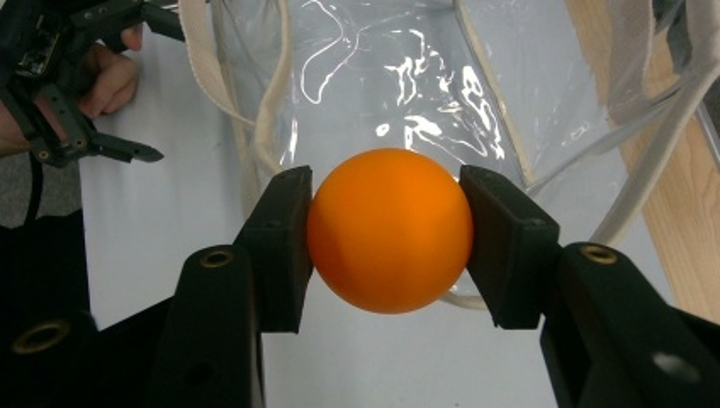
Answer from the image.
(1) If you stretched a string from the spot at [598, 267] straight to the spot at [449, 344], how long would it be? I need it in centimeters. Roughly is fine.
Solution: 27 cm.
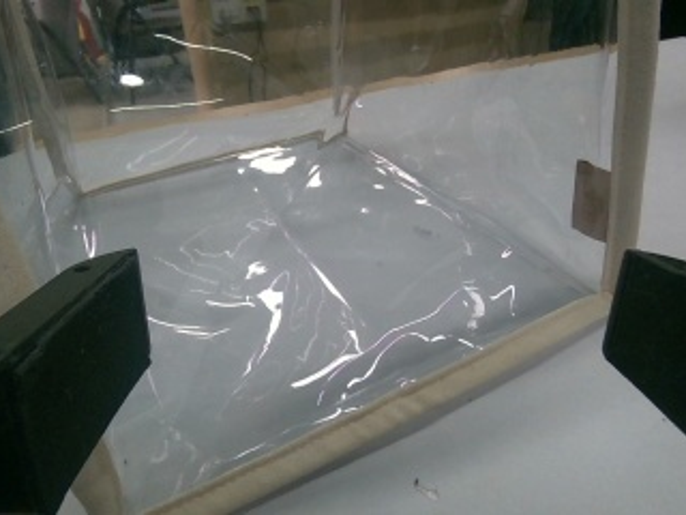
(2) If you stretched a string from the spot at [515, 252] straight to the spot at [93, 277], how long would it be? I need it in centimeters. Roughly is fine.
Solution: 21 cm.
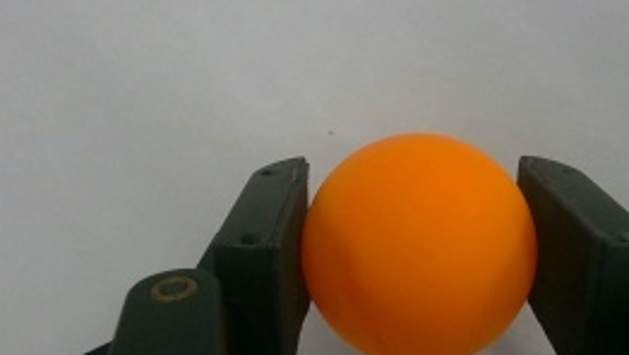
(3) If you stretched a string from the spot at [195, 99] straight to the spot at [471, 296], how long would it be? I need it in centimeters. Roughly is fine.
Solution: 10 cm.
